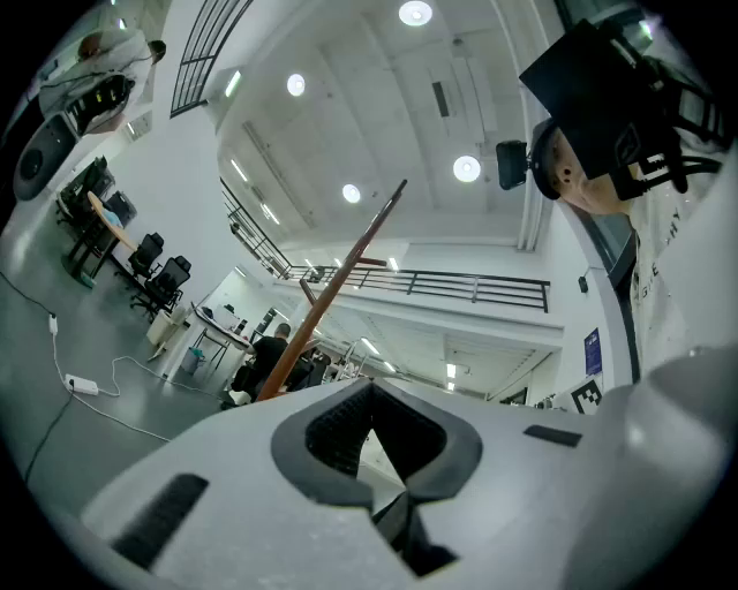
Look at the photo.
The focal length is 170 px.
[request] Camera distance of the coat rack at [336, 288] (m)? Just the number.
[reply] 0.433
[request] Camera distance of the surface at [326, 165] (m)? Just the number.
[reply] 4.447
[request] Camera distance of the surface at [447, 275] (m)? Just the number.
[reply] 3.719
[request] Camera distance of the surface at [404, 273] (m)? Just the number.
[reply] 4.207
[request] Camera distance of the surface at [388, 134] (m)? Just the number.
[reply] 3.402
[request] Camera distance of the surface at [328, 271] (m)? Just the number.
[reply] 5.523
